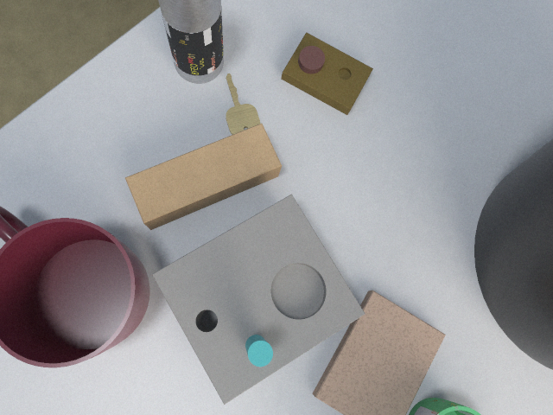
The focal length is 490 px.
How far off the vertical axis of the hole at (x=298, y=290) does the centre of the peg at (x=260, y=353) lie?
46 millimetres
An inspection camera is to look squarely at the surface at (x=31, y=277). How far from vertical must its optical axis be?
87°
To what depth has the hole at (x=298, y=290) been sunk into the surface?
9 millimetres
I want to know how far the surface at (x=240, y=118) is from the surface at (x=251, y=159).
55 millimetres
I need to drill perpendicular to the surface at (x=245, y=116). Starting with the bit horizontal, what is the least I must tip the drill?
90°
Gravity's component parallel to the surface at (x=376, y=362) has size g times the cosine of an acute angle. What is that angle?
90°
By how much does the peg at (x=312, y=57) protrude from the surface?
8 millimetres
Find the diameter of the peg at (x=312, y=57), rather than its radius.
22 millimetres
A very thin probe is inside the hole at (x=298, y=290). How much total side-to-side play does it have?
38 millimetres
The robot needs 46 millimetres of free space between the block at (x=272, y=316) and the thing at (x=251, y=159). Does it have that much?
Nope
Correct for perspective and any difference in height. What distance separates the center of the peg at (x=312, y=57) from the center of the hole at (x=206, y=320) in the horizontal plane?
226 millimetres
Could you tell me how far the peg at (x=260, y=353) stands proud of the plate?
58 millimetres
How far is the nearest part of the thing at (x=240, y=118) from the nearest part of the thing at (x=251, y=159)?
5 millimetres
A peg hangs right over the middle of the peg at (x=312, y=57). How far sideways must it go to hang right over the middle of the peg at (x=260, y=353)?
232 millimetres
